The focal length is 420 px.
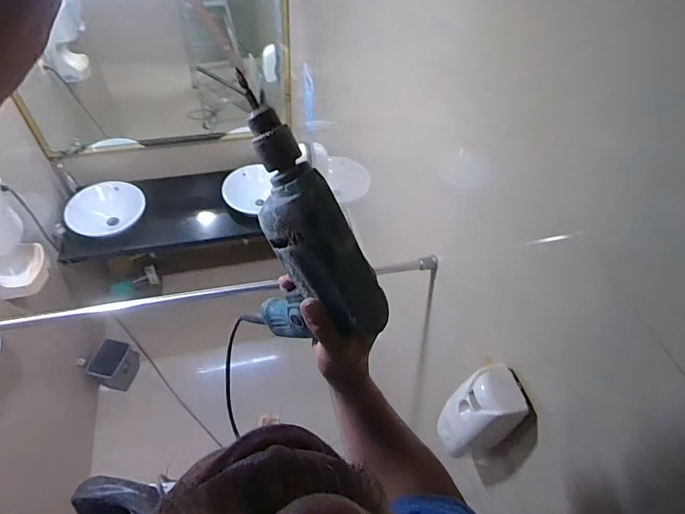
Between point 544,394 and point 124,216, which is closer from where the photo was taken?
point 544,394

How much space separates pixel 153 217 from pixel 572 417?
2653 mm

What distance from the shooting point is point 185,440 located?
98.27 inches

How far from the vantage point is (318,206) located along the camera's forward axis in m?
0.348

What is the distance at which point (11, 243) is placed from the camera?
5.342ft

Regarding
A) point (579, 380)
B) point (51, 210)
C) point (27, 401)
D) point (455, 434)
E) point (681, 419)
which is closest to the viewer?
point (681, 419)

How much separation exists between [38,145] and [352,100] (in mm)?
1748

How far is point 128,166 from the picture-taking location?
251.9 cm

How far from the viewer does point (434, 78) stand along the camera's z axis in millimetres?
2076

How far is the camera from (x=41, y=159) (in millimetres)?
2285

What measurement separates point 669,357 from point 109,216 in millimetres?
2642

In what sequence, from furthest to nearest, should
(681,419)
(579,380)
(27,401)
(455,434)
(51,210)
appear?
(51,210) > (27,401) > (455,434) > (579,380) > (681,419)

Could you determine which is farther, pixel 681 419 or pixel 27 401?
pixel 27 401

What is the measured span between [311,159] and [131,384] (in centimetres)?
167.4

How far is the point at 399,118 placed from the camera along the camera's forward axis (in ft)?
7.713

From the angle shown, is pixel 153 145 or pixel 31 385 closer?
pixel 31 385

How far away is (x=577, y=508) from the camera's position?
1.848 ft

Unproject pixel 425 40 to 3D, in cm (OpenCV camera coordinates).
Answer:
(38.9, -102.5, 201.9)

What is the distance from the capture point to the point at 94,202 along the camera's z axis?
2.453 meters

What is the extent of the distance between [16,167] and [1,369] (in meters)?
1.046

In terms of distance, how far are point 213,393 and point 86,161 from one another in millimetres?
1543

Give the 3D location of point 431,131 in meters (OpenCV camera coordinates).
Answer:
(0.454, -0.648, 2.200)

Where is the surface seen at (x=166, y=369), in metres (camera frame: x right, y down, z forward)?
(-1.064, 0.680, 2.539)
